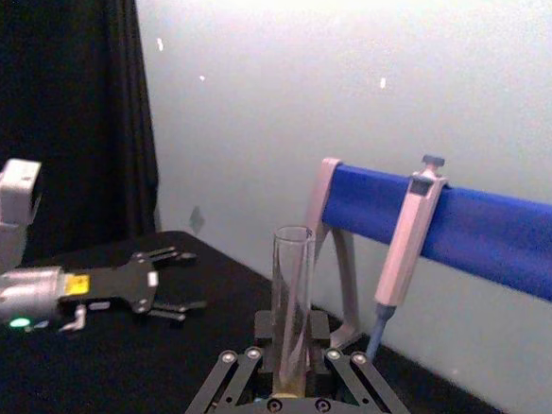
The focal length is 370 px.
### Depth of the tube at x=292, y=289 from the viewer? Reply in plain English.
It's roughly 136 mm from the lens.

### Distance from camera: which is greater, the point at x=532, y=320 or the point at x=342, y=4? Reply in plain English.
The point at x=342, y=4, by depth.

### depth from camera for the point at x=116, y=246
Reply in plain English.
The depth is 846 mm.

### is the point at x=543, y=151 closer than 150 mm to the camera
Return a boolean.
false

### Find the depth of the point at x=104, y=403. Reply in plain English.
The camera is 417 mm from the point at x=104, y=403.

### Between the tube at x=292, y=289 and the point at x=116, y=246, how far is it? Reply in plain English.
Estimated: 802 mm.

### I need to know: is the point at x=215, y=109 nearer the camera than the point at x=519, y=362 is? Return a boolean.
false

### Quick check: how far is the point at x=104, y=403 from the point at x=342, y=4? Reply in plain English.
That's roughly 575 mm.

